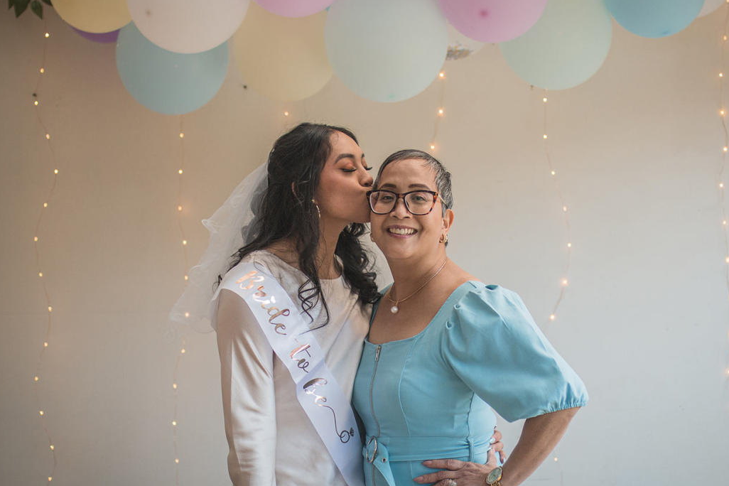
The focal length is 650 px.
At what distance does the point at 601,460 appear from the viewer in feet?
7.70

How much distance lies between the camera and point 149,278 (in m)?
2.37

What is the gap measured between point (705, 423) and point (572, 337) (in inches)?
22.6

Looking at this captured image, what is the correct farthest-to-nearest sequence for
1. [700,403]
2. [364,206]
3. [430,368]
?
[700,403] > [364,206] > [430,368]

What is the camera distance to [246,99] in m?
2.39

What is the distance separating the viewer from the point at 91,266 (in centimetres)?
237

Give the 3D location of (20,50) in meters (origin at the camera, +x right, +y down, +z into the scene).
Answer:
(-1.26, -0.71, 2.39)

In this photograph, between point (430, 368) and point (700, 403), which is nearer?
point (430, 368)

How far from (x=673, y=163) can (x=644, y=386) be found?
0.83 m

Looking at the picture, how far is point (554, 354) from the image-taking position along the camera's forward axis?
128 cm

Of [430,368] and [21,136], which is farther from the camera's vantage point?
[21,136]

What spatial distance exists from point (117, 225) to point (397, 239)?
4.38 ft

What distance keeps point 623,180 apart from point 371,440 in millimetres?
1473

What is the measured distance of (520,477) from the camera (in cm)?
134

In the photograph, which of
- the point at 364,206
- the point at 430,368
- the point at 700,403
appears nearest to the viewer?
the point at 430,368

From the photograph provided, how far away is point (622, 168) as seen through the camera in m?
2.39

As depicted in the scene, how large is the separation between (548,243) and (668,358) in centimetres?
60

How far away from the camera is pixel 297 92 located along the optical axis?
6.21ft

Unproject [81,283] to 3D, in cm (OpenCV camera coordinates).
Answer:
(-102, 14, 236)

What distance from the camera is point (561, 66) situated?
1.76 m

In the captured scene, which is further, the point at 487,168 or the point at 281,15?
the point at 487,168

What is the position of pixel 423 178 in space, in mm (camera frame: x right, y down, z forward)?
(136, -147, 1480)

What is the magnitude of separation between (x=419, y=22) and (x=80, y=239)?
1487 millimetres
